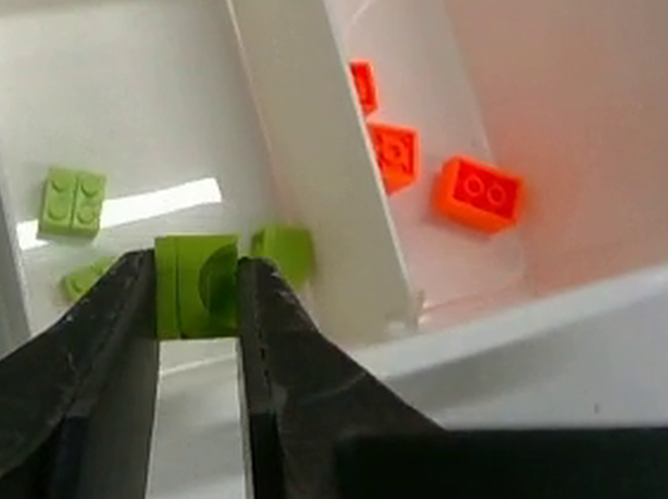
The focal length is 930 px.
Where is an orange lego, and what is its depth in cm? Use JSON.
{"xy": [476, 196], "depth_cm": 29.0}
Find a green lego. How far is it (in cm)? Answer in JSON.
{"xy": [293, 250], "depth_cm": 26.3}
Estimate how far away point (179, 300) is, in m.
0.14
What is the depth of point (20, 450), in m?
0.07
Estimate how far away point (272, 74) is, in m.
0.27
